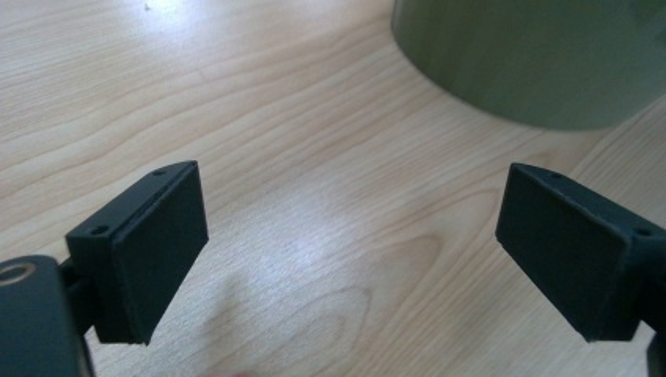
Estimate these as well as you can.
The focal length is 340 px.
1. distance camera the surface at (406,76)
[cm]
19 cm.
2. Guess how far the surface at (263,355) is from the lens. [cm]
11 cm.
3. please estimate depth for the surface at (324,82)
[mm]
181 mm.
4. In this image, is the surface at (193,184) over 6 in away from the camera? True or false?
False.
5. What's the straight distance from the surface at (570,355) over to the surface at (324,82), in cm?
16 cm.
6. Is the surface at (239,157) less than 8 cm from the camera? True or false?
False.
